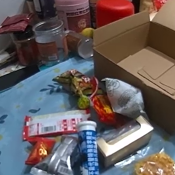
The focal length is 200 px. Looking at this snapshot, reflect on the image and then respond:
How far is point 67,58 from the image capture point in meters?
0.554

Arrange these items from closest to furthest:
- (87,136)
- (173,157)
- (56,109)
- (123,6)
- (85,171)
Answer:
1. (85,171)
2. (87,136)
3. (173,157)
4. (56,109)
5. (123,6)

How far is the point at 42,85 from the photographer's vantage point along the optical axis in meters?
0.478

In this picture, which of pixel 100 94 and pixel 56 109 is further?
pixel 56 109

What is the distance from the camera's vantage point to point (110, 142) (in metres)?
0.307

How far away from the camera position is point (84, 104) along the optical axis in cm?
40.8

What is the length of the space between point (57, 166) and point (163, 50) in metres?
0.458

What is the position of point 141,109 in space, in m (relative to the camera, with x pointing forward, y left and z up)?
(0.342, -0.097, -0.037)

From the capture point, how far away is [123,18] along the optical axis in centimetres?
46.7

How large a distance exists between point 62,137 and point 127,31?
32.7 cm

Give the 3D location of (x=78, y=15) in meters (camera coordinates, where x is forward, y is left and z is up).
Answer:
(0.580, 0.021, 0.224)

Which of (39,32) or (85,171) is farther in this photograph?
(39,32)

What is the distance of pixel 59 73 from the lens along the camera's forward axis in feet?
1.685

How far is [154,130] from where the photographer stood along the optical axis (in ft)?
1.206

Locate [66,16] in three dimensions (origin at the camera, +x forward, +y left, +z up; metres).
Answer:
(0.581, 0.060, 0.221)

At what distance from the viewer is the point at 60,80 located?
0.440 meters

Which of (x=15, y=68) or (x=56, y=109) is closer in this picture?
(x=56, y=109)

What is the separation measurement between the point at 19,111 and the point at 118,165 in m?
0.246

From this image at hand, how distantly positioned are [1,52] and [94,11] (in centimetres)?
32.7

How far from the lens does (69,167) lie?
0.861 ft

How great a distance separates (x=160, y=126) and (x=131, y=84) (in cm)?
10.3

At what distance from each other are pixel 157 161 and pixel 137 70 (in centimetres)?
26.7

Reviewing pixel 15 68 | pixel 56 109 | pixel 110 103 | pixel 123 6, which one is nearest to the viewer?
pixel 110 103
